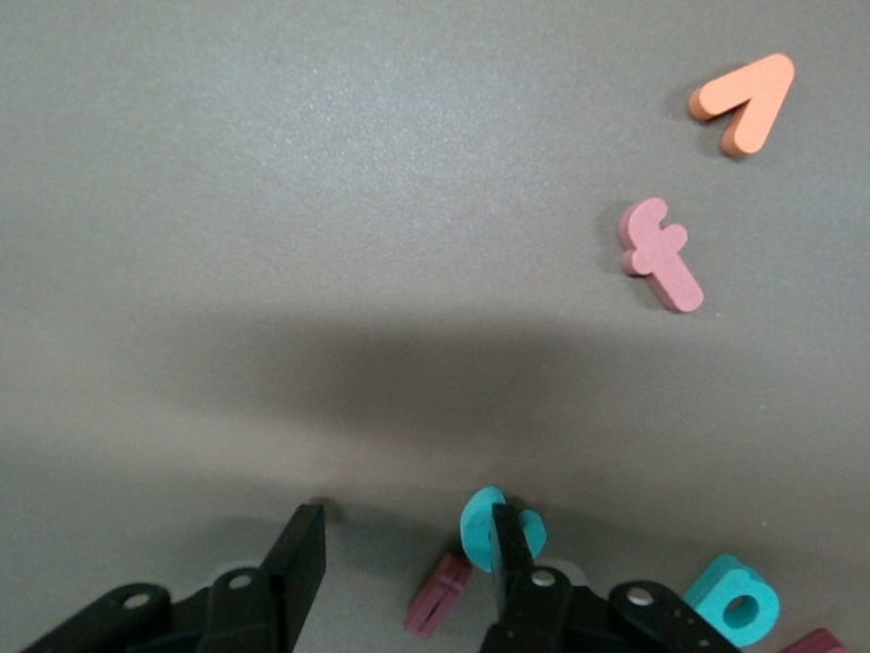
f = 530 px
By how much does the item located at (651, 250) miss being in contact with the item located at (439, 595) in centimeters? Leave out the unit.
9.5

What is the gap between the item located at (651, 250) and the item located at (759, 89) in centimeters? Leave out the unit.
2.2

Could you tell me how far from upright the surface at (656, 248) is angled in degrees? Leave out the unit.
89

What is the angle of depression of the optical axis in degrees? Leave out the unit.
82

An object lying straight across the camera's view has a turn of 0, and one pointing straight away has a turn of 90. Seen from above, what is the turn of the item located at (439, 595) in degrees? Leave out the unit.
60

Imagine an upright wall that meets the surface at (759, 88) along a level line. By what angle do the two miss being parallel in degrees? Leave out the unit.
89

